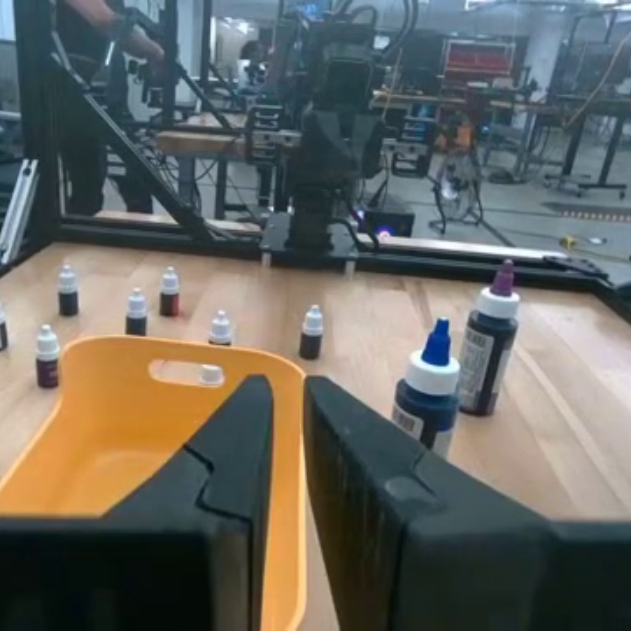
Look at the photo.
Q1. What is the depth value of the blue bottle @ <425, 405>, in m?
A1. Around 0.309 m.

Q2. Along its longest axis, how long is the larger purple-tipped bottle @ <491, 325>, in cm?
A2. Around 11.9 cm.

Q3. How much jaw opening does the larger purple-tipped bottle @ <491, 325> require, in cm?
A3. Around 3.3 cm.

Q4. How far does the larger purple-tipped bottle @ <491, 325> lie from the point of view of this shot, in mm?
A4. Around 413 mm.

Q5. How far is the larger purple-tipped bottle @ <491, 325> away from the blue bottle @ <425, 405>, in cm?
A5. Around 13.9 cm.

